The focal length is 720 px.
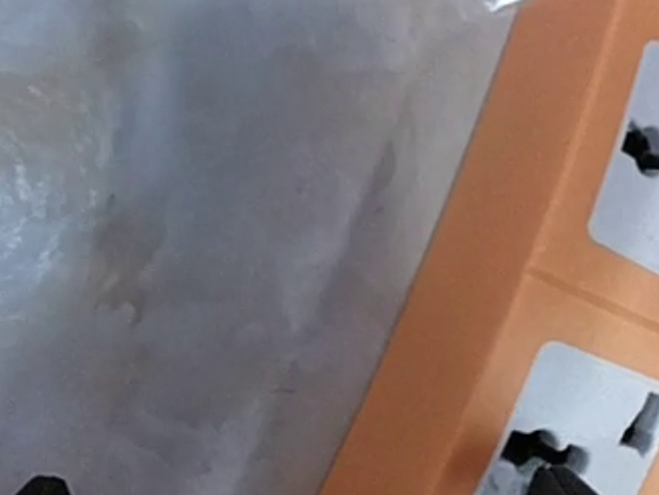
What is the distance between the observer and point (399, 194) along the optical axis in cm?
12.4

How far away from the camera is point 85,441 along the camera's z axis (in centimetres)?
11.3

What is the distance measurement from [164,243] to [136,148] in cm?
1.6

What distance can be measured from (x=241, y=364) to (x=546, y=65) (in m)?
0.070

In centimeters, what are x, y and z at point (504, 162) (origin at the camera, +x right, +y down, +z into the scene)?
(2.8, -1.3, 11.1)

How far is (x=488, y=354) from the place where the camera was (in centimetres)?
9.8

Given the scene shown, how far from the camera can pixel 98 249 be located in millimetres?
110

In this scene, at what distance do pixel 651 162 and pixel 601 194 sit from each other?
1.3cm

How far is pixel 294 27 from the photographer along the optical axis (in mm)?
115

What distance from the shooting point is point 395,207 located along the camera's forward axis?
124mm

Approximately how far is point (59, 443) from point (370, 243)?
6.3 centimetres

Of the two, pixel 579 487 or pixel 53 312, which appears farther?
pixel 53 312

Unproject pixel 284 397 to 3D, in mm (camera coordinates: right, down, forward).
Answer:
(-8, 26, 122)

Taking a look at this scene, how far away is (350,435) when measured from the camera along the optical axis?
123 mm

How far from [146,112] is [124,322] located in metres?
0.034

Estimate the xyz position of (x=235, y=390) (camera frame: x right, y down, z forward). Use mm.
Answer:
(-16, 25, 120)

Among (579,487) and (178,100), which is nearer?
(579,487)

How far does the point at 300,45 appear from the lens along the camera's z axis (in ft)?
0.379

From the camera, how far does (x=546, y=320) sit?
9.9 centimetres

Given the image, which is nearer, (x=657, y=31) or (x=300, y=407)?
(x=657, y=31)

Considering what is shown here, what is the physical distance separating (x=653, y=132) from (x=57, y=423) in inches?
4.20
